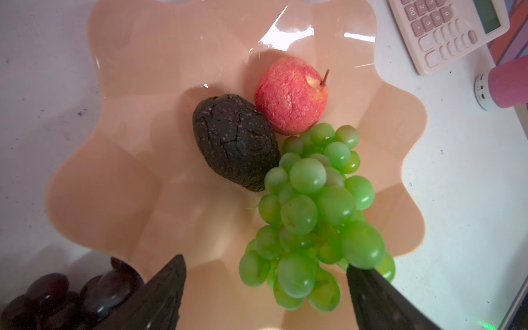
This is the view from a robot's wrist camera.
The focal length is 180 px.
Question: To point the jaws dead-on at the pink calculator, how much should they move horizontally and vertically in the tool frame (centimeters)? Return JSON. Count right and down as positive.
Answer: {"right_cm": 25.7, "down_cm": -13.0}

